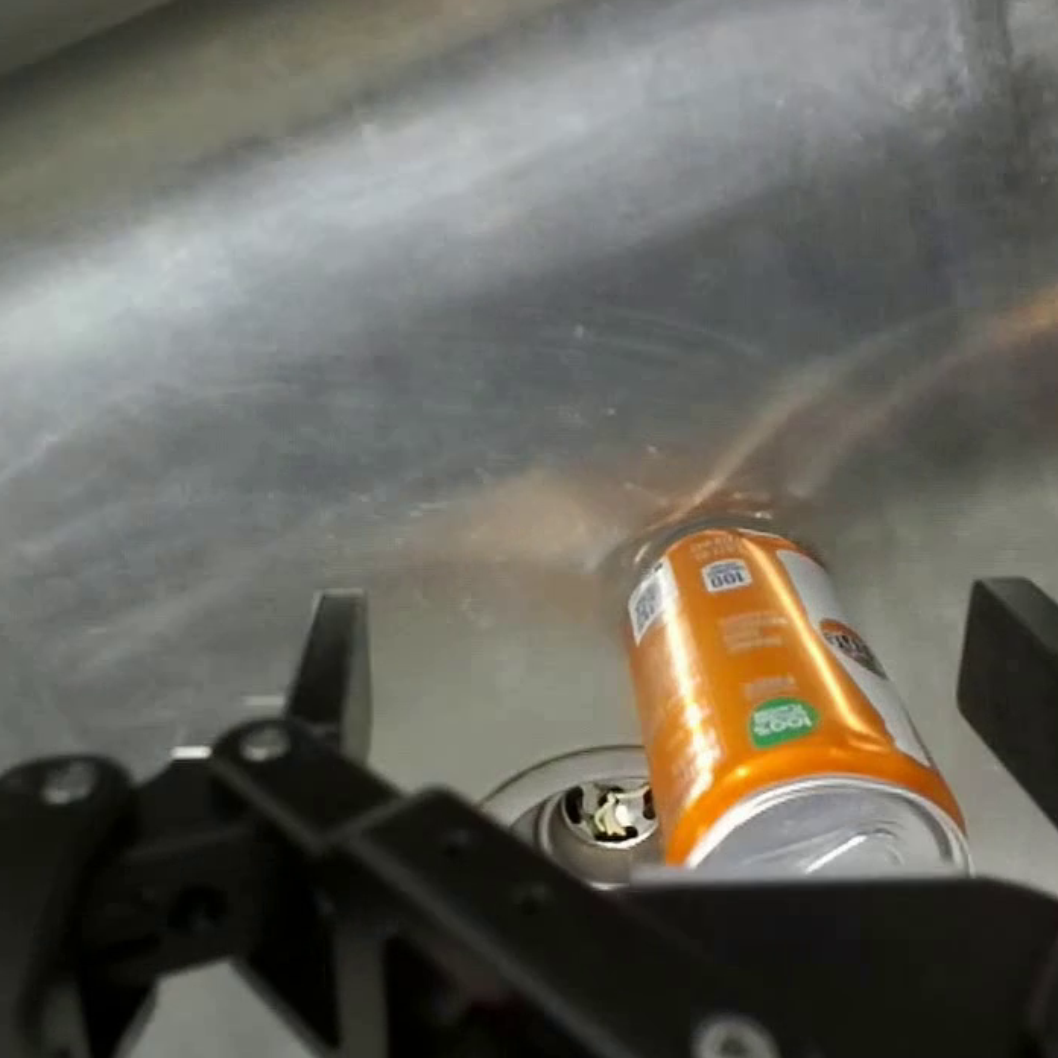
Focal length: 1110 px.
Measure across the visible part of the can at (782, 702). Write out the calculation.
Real size ≈ 5.3 cm
Opposite edges: (642, 727), (889, 683)
Size in the image = √((889 - 642)² + (727 - 683)²) = 251 px
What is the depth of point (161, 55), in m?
0.249
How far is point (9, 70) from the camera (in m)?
0.242
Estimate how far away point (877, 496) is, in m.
0.290
